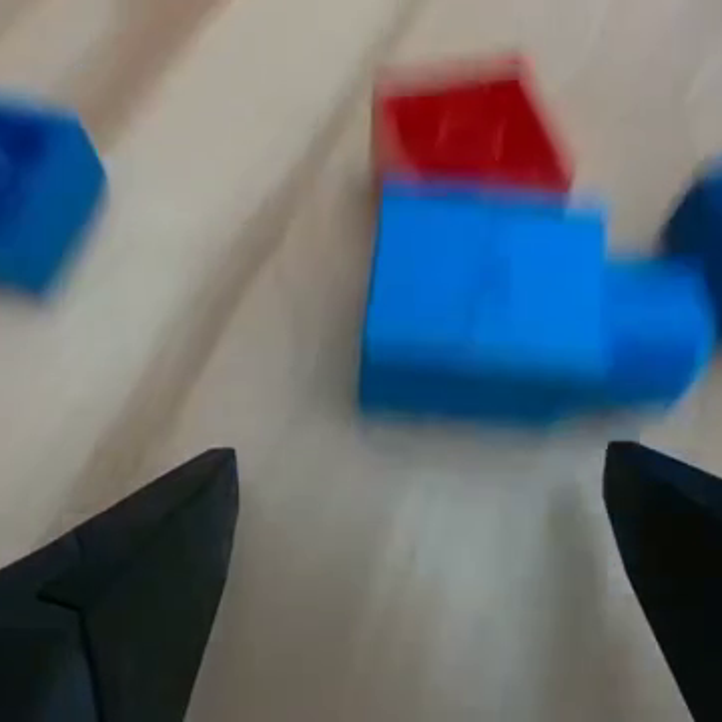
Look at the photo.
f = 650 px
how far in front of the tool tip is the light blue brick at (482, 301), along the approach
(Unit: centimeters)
About 0.7 cm
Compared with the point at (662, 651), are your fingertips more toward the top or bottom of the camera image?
Top
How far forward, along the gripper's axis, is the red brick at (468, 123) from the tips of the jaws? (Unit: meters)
About 0.044 m
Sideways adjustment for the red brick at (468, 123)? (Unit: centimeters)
Right 1.3 cm
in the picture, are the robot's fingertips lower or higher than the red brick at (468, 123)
Lower
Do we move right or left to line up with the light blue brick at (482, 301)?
Right
